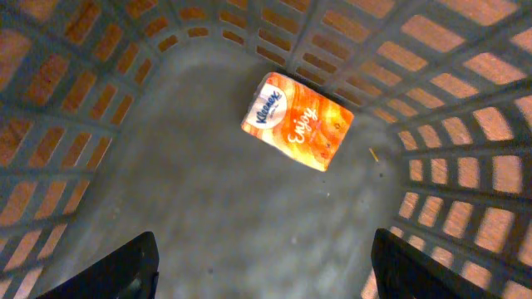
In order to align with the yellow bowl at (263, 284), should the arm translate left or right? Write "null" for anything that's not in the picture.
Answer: null
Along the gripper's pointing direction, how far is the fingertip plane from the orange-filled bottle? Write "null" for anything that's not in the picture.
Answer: null
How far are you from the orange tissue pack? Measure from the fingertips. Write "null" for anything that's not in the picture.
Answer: 0.176 meters
